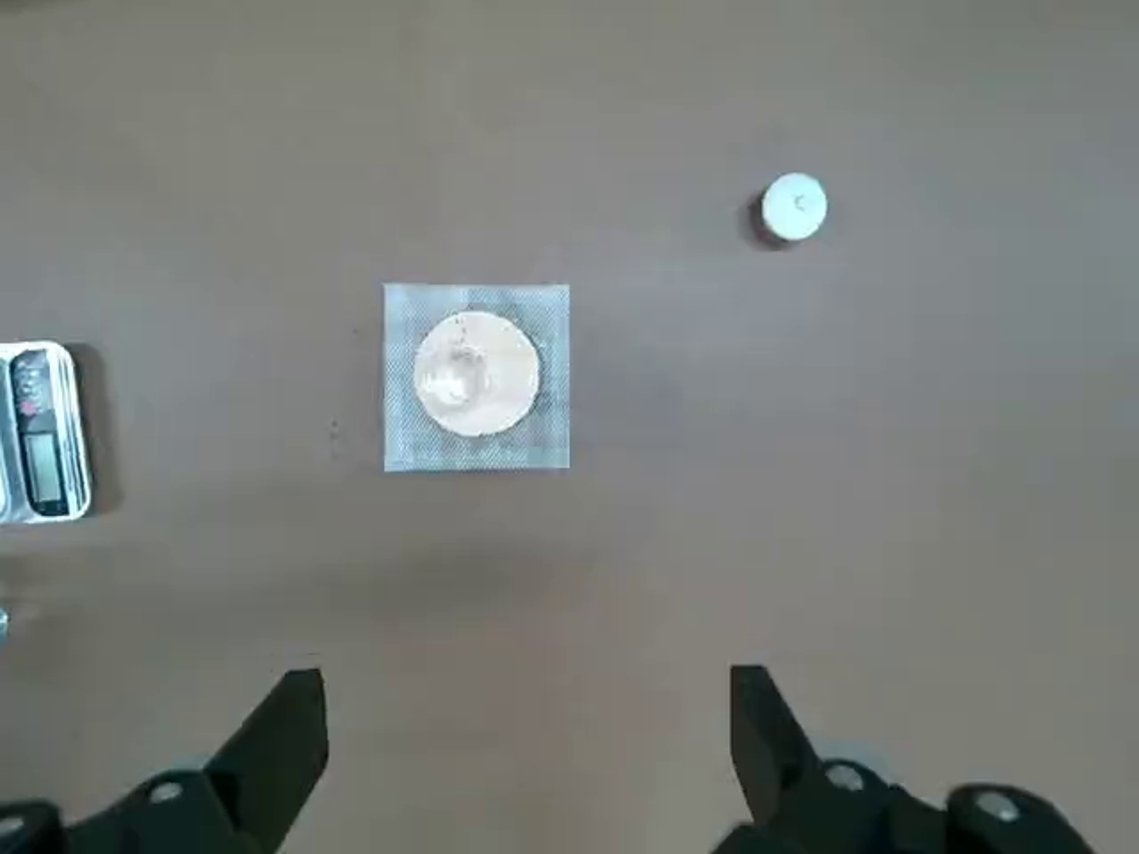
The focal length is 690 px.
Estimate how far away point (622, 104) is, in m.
0.574
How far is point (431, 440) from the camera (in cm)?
46.5
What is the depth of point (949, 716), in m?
0.618
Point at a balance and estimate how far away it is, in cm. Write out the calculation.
Location: (45, 472)
Edge pixels: (45, 342), (45, 520)
Size in the image = 520 - 342 = 178 px
Actual size: about 14.8 cm
Depth = focal length * actual size / size in the image = 690 * 14.8 / 178 = 57.4 cm
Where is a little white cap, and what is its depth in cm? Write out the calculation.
Location: (792, 209)
Edge pixels: (794, 173), (794, 241)
Size in the image = 241 - 173 = 68 px
Actual size: about 5.3 cm
Depth = focal length * actual size / size in the image = 690 * 5.3 / 68 = 53.8 cm
